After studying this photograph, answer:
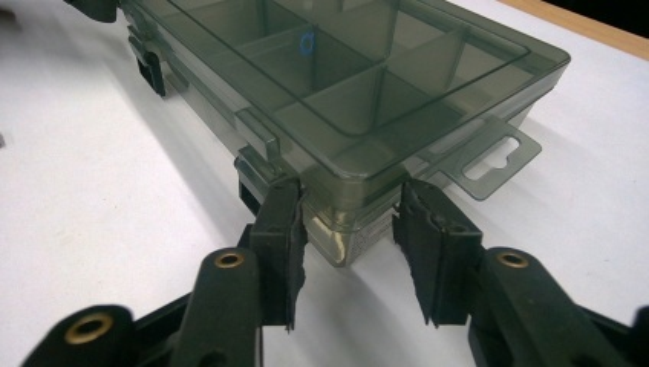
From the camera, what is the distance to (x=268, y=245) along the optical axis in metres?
0.068

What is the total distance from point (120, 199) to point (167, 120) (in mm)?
54

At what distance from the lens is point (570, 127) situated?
18.9 cm

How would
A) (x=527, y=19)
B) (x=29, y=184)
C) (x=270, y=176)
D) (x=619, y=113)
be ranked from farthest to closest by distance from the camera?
1. (x=527, y=19)
2. (x=619, y=113)
3. (x=29, y=184)
4. (x=270, y=176)

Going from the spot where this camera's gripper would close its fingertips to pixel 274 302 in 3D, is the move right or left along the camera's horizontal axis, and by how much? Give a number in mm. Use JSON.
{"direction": "left", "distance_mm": 19}

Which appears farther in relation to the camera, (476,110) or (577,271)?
(577,271)

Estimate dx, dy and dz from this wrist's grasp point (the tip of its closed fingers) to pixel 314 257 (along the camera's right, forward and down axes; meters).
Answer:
(-0.012, 0.011, 0.021)

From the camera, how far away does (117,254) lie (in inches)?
5.02

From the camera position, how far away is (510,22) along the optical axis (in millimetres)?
273

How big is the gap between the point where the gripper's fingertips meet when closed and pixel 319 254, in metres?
0.026

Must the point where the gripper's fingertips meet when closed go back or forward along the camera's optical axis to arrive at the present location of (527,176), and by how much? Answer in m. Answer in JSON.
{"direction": "forward", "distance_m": 0.050}

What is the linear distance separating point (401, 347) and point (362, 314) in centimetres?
1.7

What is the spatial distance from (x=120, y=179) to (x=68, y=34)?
158 mm

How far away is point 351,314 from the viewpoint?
116mm

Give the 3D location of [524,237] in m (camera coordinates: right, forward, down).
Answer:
(0.085, 0.140, 0.023)

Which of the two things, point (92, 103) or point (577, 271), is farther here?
point (92, 103)

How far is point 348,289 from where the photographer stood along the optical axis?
0.122 meters

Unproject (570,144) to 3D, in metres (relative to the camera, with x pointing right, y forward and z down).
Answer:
(0.134, 0.179, -0.021)

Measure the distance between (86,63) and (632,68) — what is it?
369mm

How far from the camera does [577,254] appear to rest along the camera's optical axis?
0.136 meters

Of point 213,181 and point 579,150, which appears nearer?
point 213,181

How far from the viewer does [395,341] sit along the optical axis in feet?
0.364

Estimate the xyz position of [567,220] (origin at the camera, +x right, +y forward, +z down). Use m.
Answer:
(0.108, 0.146, 0.017)

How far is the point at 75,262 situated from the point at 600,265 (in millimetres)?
205

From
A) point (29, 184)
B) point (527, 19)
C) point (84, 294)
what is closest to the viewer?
point (84, 294)

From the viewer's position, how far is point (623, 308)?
0.122m

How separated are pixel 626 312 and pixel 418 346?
0.260 ft
